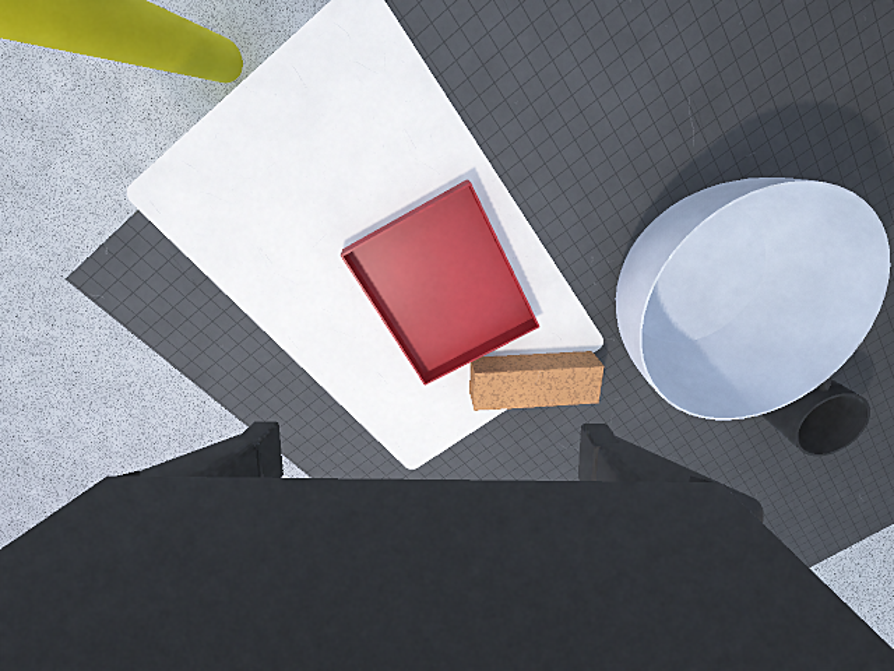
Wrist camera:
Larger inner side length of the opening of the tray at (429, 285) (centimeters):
16.2 centimeters
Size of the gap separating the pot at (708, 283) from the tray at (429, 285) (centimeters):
7.7 centimeters
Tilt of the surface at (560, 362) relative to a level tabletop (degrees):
88°
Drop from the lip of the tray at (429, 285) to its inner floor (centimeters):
2.2 centimeters
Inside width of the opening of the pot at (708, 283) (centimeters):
22.2 centimeters
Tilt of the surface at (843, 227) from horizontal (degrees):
83°
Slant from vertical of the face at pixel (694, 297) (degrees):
90°
